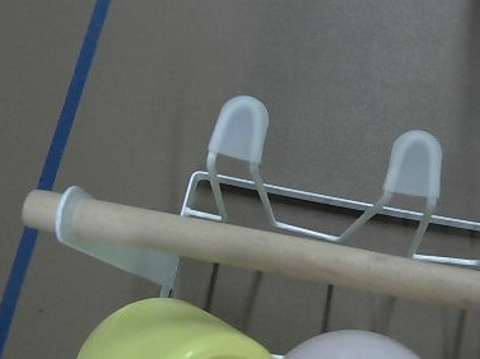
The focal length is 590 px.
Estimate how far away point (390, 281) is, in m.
0.19
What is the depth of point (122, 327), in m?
0.24
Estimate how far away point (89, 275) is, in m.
0.36
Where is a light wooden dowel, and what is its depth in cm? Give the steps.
Location: (232, 246)
Endpoints: (392, 295), (399, 257)
Size in pixels = √((399 − 392)² + (295 − 257)²) = 39 px
Real size ≈ 1.3 cm
Distance = focal length × real size ÷ size in pixels = 590 × 1.3 ÷ 39 = 19.7 cm
